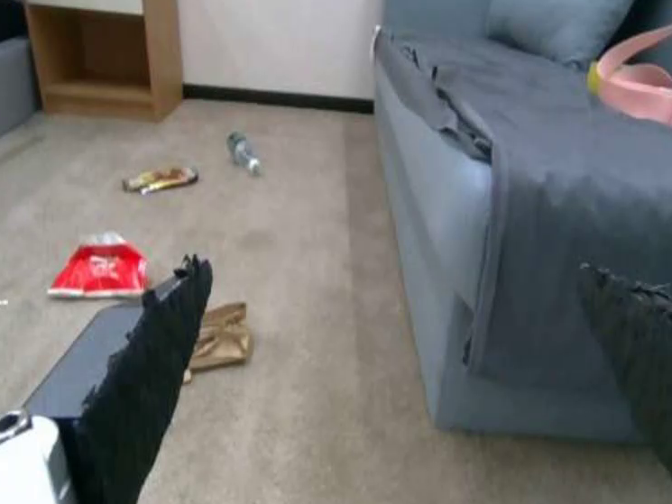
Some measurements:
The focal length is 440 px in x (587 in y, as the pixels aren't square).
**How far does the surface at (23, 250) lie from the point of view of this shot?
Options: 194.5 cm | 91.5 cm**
91.5 cm

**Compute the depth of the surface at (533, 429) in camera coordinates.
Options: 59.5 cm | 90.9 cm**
59.5 cm

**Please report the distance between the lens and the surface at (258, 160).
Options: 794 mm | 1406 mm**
1406 mm

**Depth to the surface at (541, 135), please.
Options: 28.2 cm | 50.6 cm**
50.6 cm

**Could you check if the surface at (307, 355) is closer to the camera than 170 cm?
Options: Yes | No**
Yes

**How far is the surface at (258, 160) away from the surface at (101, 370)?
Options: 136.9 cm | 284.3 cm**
136.9 cm

